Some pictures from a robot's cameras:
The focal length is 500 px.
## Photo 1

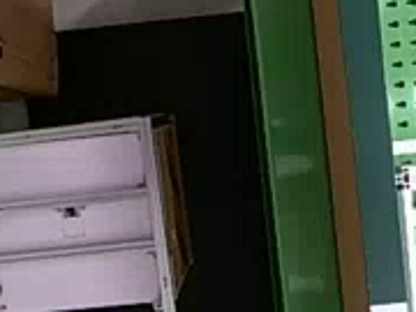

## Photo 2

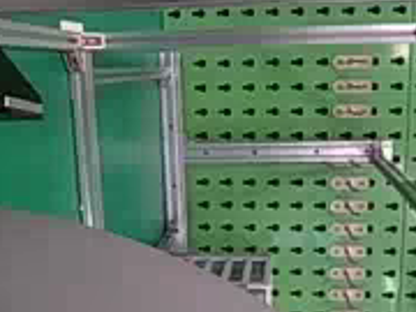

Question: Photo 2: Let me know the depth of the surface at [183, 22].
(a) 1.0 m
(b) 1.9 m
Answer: a

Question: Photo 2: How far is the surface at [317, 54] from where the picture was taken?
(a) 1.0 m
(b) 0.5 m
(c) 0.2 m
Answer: a

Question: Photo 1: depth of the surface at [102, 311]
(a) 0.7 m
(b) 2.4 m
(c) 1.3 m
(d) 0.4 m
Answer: c

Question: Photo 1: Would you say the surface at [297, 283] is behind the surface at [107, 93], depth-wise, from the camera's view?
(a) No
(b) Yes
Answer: a

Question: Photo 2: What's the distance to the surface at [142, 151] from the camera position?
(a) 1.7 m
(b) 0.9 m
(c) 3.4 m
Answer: b

